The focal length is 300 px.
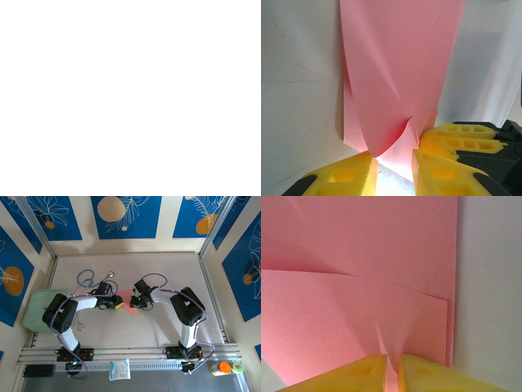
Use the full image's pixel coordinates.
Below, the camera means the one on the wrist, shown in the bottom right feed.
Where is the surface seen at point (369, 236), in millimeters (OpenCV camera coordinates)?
(-6, -16, 83)

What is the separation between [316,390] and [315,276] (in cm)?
4.0

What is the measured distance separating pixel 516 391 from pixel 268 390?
0.116 metres

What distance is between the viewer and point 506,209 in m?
0.064

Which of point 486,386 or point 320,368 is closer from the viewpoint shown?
point 486,386

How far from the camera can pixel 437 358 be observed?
86 millimetres

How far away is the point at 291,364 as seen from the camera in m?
0.125

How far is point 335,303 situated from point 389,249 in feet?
0.097

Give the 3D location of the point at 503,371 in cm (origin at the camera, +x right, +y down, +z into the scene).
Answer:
(2.9, 2.0, 8.0)

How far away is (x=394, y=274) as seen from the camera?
0.083m

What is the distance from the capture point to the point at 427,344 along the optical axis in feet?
0.283

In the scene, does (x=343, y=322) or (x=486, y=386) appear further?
(x=343, y=322)

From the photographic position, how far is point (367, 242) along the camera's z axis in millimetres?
84

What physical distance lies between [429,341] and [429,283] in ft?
0.057

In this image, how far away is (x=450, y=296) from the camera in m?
0.078

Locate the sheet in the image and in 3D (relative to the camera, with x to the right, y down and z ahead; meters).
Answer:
(339, 208), at (-0.015, -0.025, 0.084)

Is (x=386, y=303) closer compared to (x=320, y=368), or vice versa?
(x=386, y=303)

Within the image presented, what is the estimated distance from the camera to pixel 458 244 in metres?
0.073
